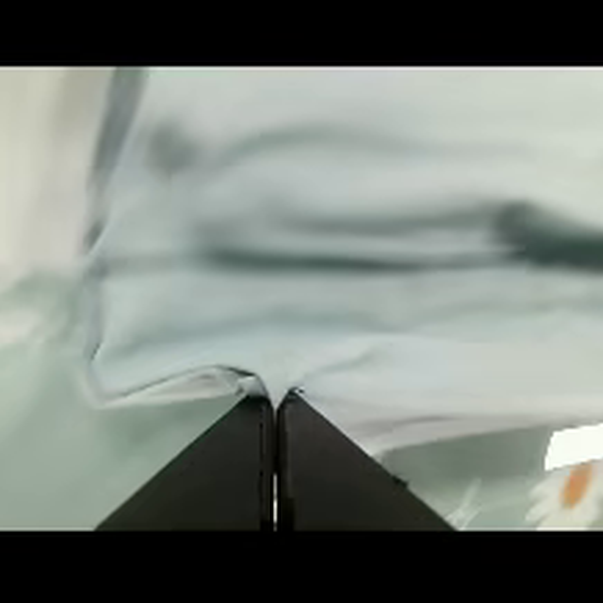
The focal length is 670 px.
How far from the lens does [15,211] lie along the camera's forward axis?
0.222 metres

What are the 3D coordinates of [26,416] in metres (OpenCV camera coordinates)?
(-0.103, 0.043, 0.246)

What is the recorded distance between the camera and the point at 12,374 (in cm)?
23.9

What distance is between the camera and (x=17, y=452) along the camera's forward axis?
0.249 meters

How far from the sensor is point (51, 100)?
21.6cm

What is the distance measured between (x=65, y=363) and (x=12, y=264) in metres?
0.044

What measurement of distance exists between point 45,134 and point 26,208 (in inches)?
1.02

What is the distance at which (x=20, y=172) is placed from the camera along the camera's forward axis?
219mm

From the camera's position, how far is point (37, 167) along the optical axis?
0.221 metres

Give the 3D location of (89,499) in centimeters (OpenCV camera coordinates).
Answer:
(-8.8, 8.2, 27.2)

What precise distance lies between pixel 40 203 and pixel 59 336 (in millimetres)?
51

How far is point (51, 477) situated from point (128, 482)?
3.4cm

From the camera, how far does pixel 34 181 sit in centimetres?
22.2

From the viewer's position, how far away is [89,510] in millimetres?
273

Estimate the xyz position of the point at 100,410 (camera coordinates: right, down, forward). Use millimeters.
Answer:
(-80, 44, 263)

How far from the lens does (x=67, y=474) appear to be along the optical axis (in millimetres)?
263
